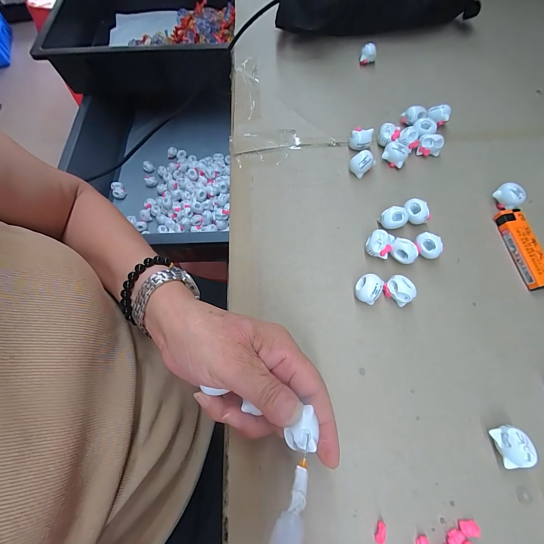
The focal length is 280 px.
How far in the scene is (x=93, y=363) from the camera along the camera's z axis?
0.200 meters

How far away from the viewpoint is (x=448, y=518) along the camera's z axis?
0.644 ft

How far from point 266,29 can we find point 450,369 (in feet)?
1.628

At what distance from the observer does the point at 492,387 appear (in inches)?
9.06

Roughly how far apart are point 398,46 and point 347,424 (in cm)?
51.0

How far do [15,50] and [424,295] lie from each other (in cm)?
255.6

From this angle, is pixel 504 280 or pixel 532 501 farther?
pixel 504 280

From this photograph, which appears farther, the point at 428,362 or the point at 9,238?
the point at 428,362

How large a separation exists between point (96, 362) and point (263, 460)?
148mm

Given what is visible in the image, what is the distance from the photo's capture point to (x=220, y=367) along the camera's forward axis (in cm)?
17.1

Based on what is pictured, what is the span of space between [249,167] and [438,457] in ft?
1.086

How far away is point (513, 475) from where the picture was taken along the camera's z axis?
20.4 centimetres

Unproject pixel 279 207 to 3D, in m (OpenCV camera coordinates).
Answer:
(0.008, -0.070, 0.302)

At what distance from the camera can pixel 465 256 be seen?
27.4 cm

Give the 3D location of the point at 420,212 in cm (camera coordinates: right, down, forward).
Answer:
(14.4, -5.8, 26.9)

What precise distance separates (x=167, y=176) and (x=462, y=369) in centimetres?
63.5

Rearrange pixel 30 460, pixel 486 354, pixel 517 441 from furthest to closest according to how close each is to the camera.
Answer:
pixel 486 354 → pixel 517 441 → pixel 30 460

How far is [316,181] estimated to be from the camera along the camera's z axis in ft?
1.017

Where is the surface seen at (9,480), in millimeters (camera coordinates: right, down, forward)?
(-143, 113, 151)

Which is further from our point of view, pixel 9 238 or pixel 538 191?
pixel 538 191

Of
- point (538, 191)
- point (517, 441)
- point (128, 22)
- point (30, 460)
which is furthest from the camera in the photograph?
point (128, 22)

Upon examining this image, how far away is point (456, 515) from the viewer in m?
0.197

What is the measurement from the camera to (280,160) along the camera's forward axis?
13.00 inches
